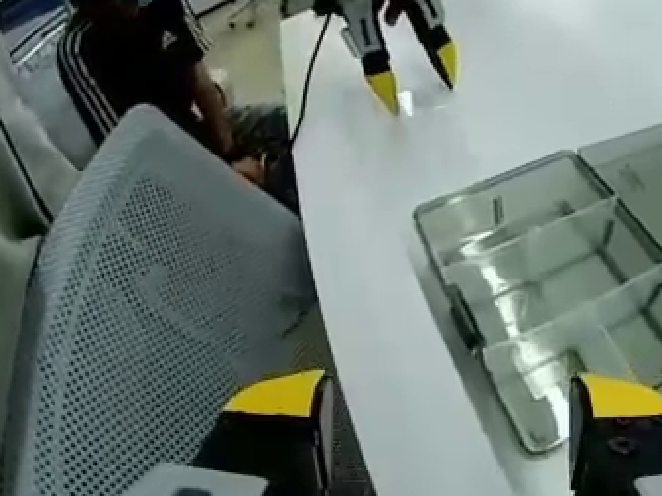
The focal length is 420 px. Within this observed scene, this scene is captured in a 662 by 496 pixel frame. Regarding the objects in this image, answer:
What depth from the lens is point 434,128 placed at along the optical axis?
14.44 inches

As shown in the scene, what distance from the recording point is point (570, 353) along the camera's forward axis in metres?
0.205

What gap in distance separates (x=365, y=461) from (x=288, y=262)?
17.0 centimetres

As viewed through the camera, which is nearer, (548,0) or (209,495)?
(209,495)

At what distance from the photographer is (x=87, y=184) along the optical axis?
22.5cm

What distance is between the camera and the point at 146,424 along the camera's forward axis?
19.9cm

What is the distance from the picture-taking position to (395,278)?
28.5 cm

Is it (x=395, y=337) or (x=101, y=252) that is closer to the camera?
(x=101, y=252)

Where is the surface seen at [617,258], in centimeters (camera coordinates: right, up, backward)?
(17.8, -1.2, -21.7)

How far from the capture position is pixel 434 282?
0.272 meters

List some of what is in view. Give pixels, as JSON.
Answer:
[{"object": "clear plastic compartment box", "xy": [592, 276]}, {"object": "grey mesh chair", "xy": [138, 306]}]

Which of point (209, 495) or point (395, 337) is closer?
point (209, 495)

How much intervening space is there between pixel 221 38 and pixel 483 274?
139.16 inches

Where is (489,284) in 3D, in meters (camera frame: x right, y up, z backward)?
(0.095, -0.024, -0.238)

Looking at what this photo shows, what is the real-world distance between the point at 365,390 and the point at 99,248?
17.9cm

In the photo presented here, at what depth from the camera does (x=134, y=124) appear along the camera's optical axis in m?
0.257

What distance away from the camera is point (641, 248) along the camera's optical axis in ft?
0.629

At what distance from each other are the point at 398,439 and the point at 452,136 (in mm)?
260
